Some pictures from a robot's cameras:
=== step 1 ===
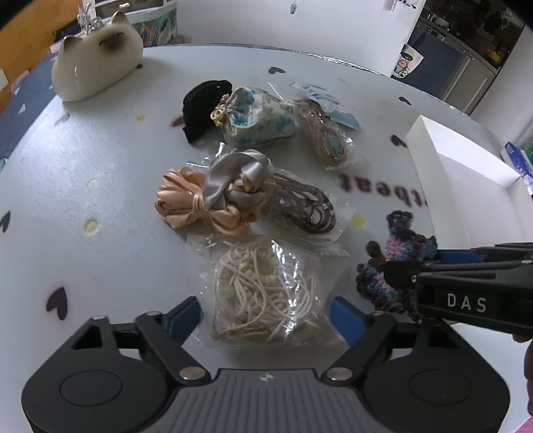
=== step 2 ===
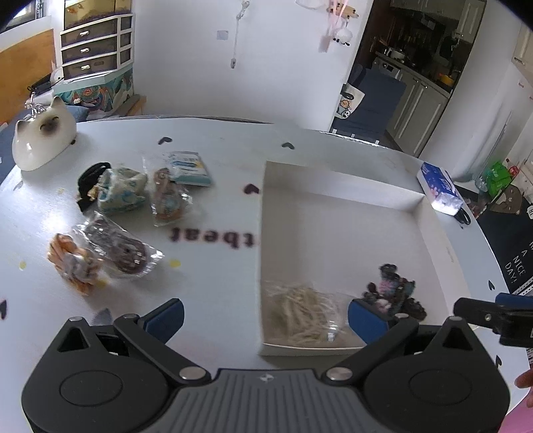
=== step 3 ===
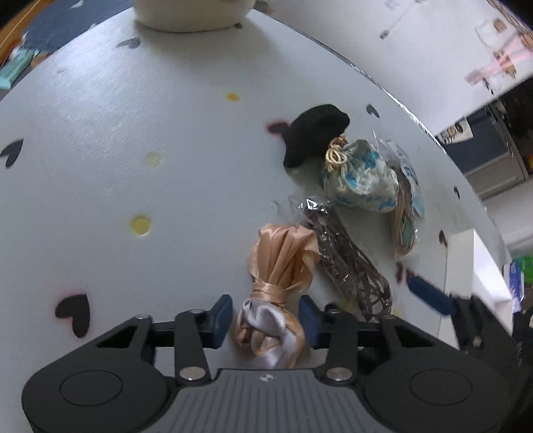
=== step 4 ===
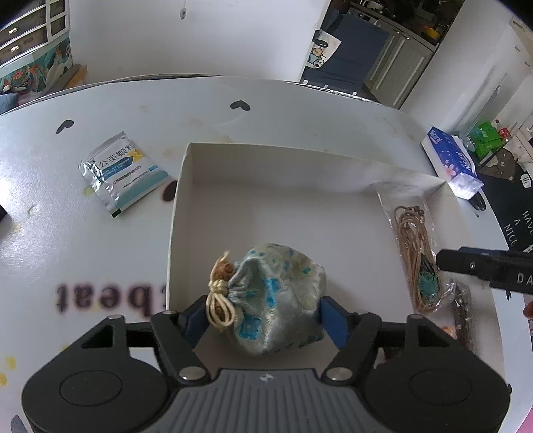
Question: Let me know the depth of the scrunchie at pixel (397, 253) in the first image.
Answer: 16.5 cm.

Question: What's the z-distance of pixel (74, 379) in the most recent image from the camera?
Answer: 4.5 cm.

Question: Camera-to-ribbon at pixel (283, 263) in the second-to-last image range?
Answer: 14.5 cm.

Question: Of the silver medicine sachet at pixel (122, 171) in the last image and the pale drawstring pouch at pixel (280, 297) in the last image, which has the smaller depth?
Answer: The pale drawstring pouch.

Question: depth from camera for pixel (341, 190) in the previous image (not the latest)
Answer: 20.4 cm.

